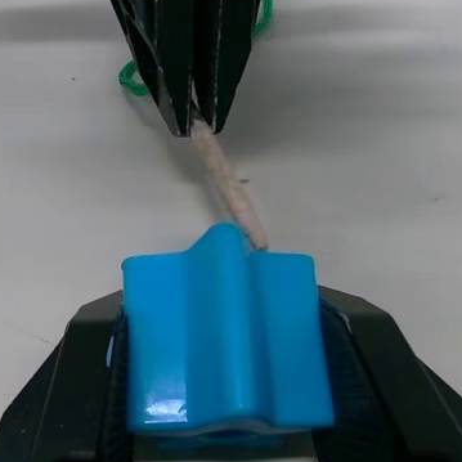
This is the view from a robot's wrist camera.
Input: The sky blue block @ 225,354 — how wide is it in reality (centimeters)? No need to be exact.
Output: I'd put it at 3 cm.
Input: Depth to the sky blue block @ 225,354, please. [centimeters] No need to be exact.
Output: Roughly 7 cm from the viewpoint.
